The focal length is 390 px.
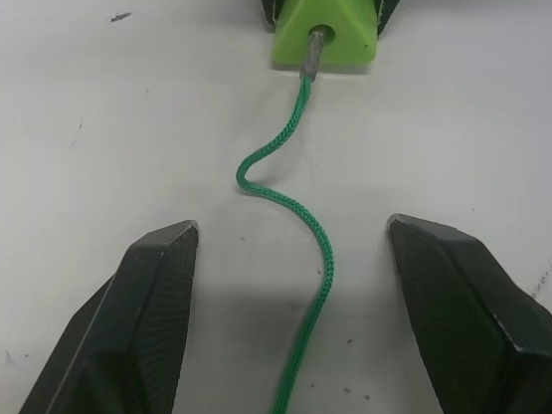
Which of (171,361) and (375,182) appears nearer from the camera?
(171,361)

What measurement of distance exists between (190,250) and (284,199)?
29 mm

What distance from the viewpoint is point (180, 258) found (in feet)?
0.25

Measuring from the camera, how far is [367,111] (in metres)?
0.11

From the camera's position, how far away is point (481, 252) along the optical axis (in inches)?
2.80

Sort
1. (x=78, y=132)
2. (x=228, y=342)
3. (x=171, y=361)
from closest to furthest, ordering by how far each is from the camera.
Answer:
(x=171, y=361)
(x=228, y=342)
(x=78, y=132)

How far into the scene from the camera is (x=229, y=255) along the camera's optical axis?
9.9cm

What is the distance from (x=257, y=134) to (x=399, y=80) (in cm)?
4.6

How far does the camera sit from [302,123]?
0.11m

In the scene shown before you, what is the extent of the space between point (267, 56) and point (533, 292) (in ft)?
0.32

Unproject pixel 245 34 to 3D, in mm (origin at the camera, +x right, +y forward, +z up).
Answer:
(-10, 127, 57)

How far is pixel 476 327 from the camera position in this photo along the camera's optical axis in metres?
0.06

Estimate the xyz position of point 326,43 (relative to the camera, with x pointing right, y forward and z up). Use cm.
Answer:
(1.5, 11.2, 4.7)

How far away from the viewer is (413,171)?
10.4 centimetres

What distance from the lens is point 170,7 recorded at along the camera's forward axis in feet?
0.44

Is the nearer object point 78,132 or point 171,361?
point 171,361

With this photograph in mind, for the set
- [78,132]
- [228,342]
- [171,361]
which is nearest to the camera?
[171,361]

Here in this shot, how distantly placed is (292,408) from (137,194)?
66 mm

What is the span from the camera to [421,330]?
0.255 ft

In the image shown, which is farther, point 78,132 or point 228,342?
point 78,132

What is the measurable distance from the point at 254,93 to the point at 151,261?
0.07 metres

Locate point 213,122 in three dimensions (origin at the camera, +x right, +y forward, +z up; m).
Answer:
(-0.018, 0.113, 0.025)

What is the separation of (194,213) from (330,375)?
51mm
